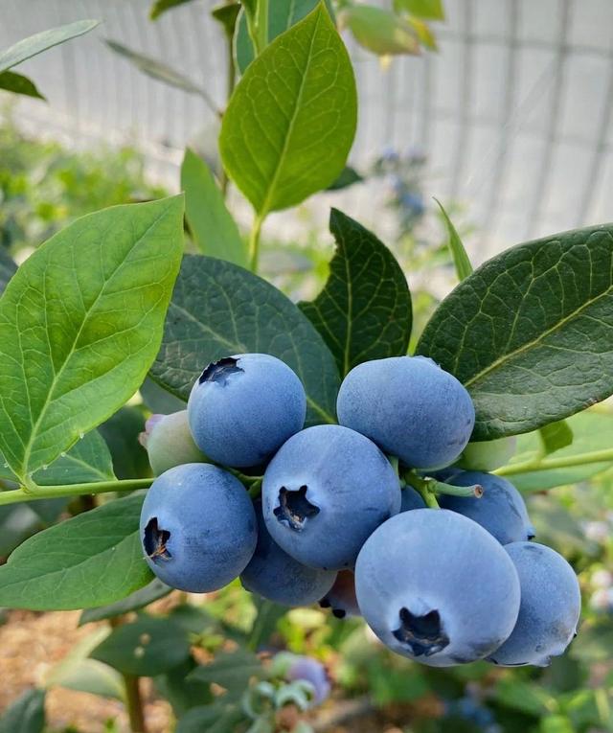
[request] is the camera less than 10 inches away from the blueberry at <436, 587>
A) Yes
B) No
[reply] A
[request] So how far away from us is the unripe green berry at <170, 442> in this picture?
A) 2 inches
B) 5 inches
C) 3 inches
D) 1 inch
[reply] B
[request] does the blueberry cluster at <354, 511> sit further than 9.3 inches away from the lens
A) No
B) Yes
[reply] A
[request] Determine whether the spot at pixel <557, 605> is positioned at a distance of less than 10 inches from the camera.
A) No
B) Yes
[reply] B
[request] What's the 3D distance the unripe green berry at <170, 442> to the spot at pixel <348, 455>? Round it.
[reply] 1 inch
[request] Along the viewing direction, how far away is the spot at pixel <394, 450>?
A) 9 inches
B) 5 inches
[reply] B
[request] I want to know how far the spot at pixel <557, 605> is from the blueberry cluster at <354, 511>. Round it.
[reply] 1 inch
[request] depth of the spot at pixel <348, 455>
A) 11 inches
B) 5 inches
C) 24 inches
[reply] B
